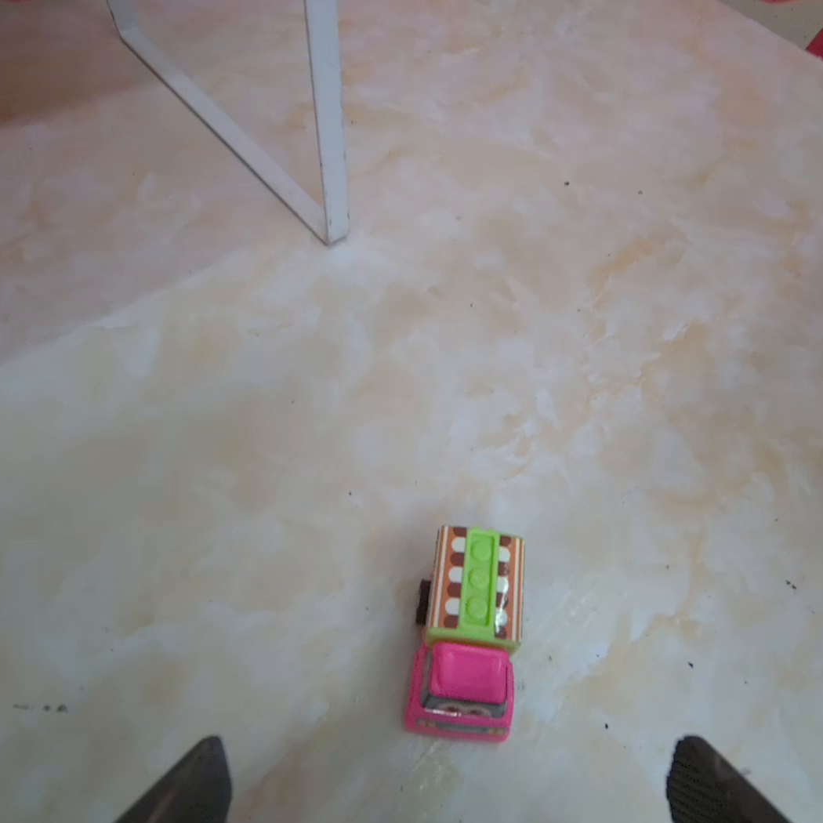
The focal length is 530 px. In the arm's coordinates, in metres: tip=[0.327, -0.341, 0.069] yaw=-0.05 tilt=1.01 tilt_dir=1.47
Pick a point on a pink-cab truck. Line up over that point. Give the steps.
Pink-cab truck: at (461, 697)
Spot straight below the gripper: (428, 778)
Error right in the image ≈ 0.007 m
Error up in the image ≈ 0.016 m
Image right, in the arm's axes = (cos(yaw), sin(yaw)) = (cos(-0.05), sin(-0.05)) = (0.999, -0.050)
Image up, in the arm's axes = (-sin(yaw), cos(yaw)) = (0.050, 0.999)
Move = error right · image right + error up · image up = 0.007 · (0.999, -0.050) + 0.016 · (0.050, 0.999) = (0.008, 0.016) m
Goal = tip + move = (0.327, -0.341) + (0.008, 0.016) = (0.335, -0.325) m
Distance to move = √(0.008² + 0.016²) = 0.018 m
Lined up already (within 0.02 m)? 0.018 < 0.02, so yes
